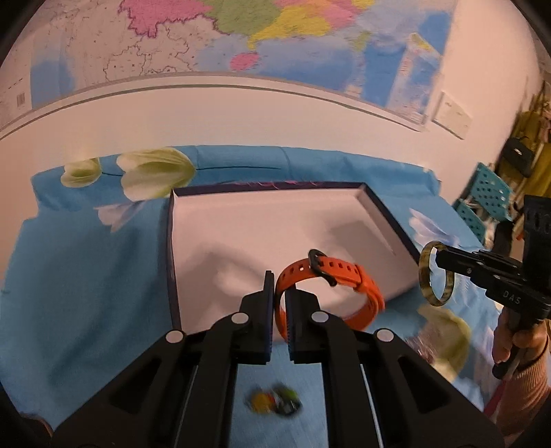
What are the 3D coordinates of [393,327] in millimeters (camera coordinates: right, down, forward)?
(131, 119, 191)

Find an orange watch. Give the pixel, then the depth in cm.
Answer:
(343, 275), 10.5 cm

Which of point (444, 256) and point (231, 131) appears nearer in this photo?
point (444, 256)

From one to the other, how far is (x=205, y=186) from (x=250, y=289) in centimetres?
13.2

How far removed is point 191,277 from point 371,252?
0.224 m

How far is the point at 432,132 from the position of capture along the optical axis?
0.404 metres

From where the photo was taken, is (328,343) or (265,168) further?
(265,168)

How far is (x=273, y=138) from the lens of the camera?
1.051ft

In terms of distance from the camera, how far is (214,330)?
7.2 centimetres

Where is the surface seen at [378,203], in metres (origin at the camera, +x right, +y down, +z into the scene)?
(0.159, -0.029, 0.307)

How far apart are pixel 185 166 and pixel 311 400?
320 millimetres

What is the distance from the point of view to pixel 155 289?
0.557ft

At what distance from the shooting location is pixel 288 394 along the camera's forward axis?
126 mm

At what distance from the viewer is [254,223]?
0.255 meters

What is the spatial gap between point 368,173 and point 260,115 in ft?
0.823

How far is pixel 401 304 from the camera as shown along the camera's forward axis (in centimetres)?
21.6

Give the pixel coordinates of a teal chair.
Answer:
(488, 199)

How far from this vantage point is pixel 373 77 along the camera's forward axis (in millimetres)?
274

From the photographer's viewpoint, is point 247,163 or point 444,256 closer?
point 444,256
